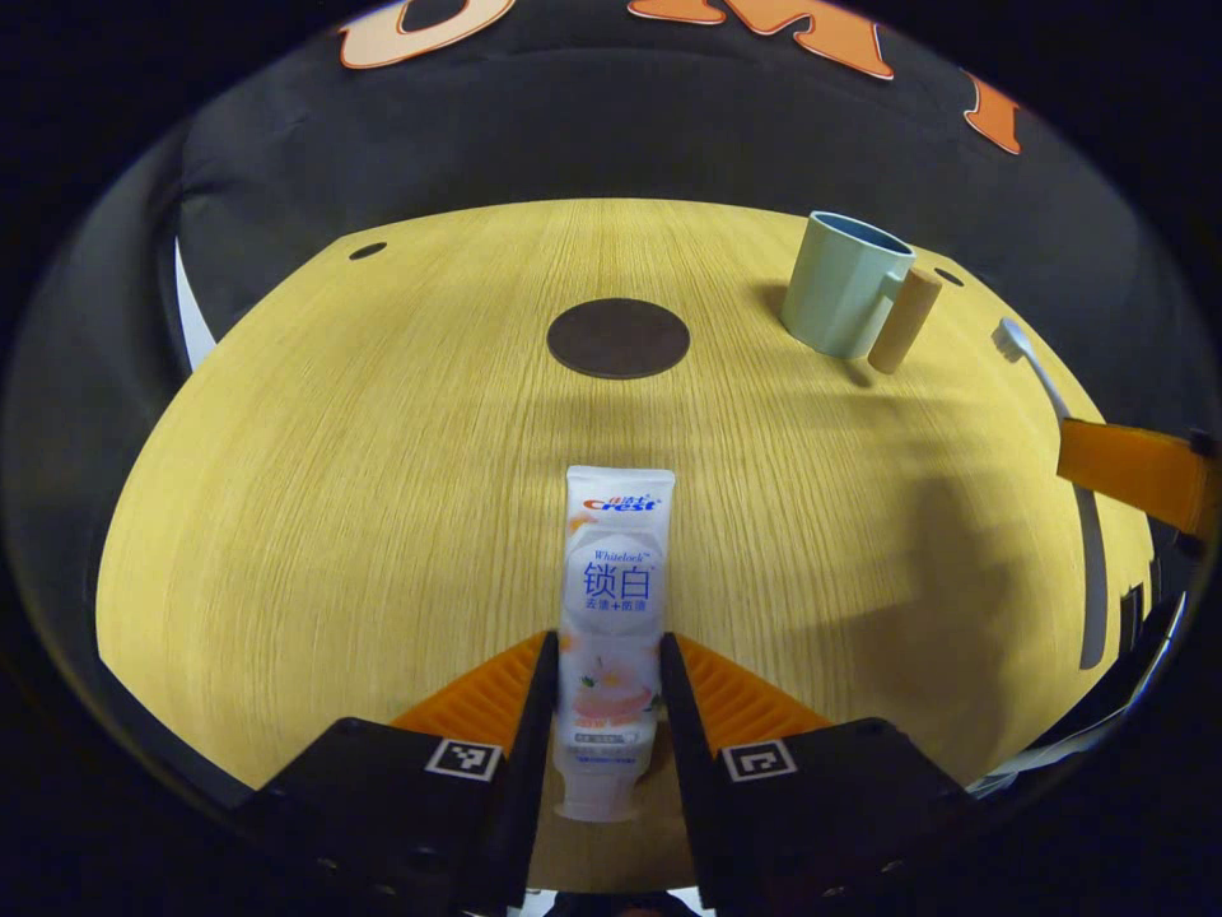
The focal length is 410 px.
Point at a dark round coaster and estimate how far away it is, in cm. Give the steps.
Pixel: (619, 339)
Edge pixels: (547, 338), (689, 338)
Apparent size = 689 - 547 = 142 px
Physical size ~ 9.6 cm
Depth = focal length * physical size / apparent size = 410 * 9.6 / 142 = 27.7 cm
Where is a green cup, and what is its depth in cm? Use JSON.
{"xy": [850, 265], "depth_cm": 18.6}
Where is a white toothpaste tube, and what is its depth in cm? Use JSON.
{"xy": [619, 498], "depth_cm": 13.5}
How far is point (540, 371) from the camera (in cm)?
24.4
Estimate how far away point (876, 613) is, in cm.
15.2
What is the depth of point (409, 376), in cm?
24.6
